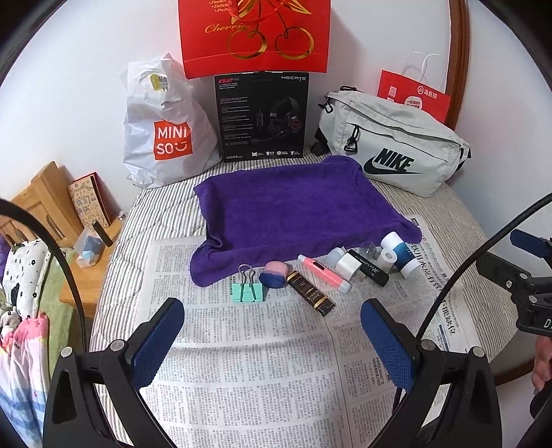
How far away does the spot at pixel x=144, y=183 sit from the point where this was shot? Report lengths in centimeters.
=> 44.1 cm
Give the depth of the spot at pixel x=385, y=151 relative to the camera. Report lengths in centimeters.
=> 40.3 cm
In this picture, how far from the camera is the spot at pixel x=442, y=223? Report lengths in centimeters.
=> 37.6 cm
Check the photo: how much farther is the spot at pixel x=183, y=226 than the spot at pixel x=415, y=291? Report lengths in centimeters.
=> 10.2 cm
